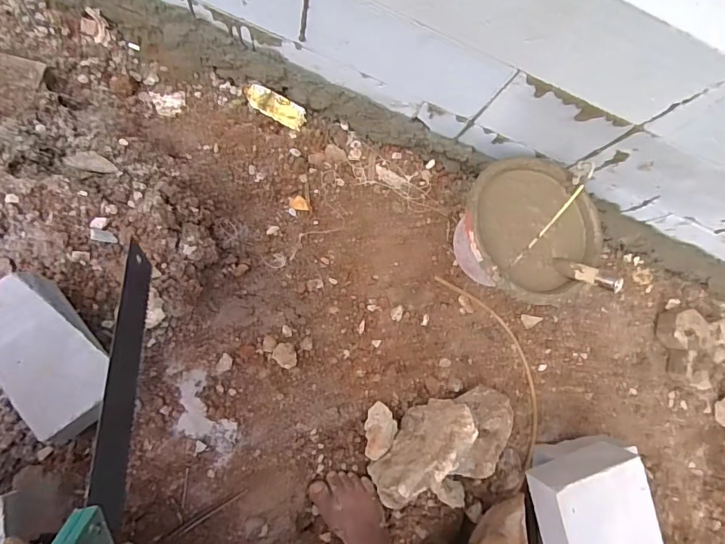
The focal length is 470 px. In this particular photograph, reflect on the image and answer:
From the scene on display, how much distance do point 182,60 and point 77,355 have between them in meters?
0.767

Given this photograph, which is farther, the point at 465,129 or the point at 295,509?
the point at 465,129

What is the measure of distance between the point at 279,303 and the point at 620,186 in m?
0.777

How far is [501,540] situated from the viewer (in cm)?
82.2

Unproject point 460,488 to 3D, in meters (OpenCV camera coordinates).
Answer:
(0.202, 0.447, 0.966)

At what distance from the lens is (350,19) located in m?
0.846

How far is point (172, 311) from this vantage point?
741 mm

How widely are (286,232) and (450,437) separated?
1.723ft

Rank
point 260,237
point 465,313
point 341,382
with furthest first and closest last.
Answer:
point 465,313
point 260,237
point 341,382

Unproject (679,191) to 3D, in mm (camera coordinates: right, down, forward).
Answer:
(664, -169, 978)

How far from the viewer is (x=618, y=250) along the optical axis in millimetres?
1236

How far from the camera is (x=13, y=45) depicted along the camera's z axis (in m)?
1.008

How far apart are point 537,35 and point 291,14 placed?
45.2 cm

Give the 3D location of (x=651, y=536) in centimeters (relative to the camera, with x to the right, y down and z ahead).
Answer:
(57.3, 52.4, 92.7)

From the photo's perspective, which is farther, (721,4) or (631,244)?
(631,244)

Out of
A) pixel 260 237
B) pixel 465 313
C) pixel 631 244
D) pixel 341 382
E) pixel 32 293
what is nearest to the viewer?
pixel 32 293

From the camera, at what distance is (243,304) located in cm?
85.7

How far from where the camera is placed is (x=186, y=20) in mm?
1013

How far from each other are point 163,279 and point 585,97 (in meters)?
0.774

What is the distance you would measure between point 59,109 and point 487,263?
905mm

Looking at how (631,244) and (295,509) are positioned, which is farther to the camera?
(631,244)

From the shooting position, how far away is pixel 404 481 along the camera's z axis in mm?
766

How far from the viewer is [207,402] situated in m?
0.738
